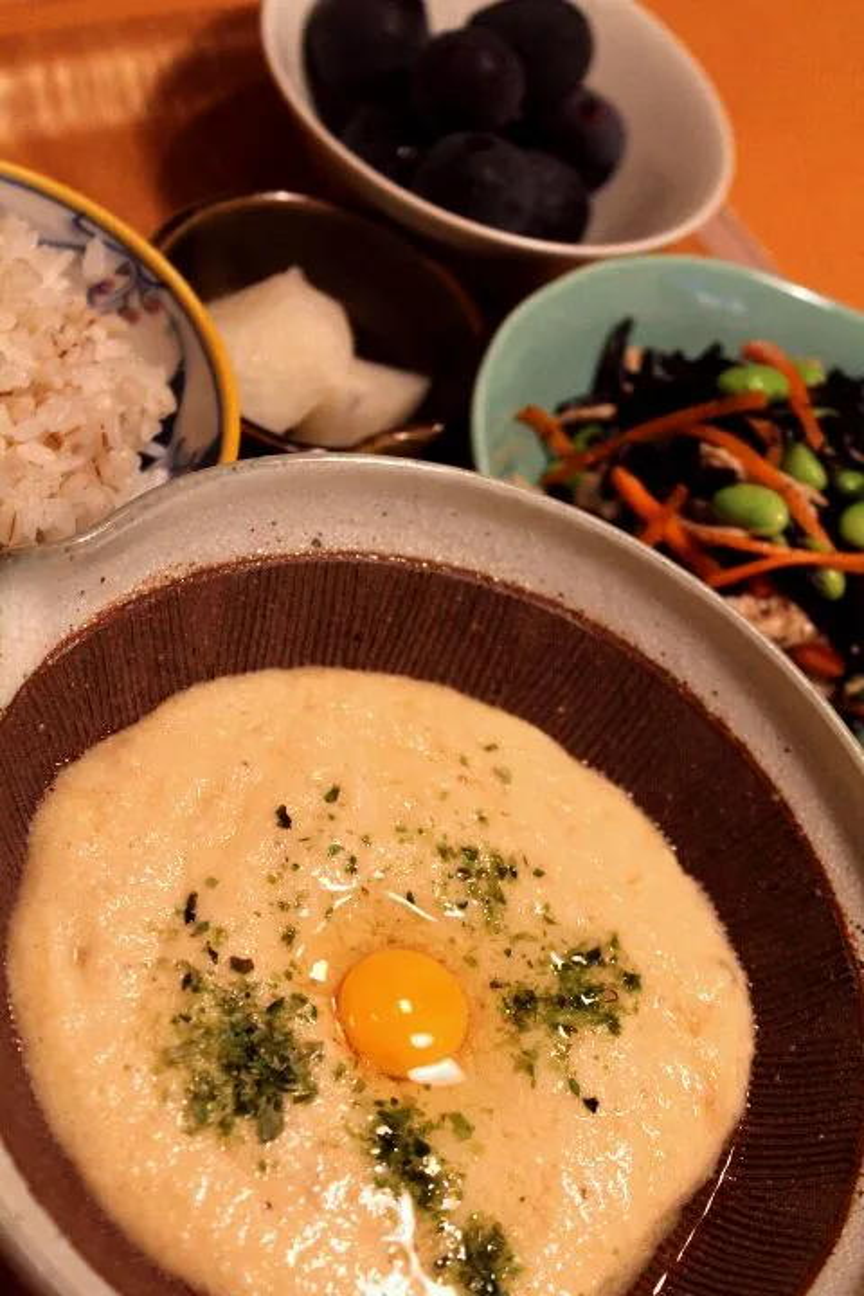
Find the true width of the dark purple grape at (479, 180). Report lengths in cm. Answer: 2.0
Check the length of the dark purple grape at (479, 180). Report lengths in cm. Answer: 2.8
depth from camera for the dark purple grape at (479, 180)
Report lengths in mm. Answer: 440
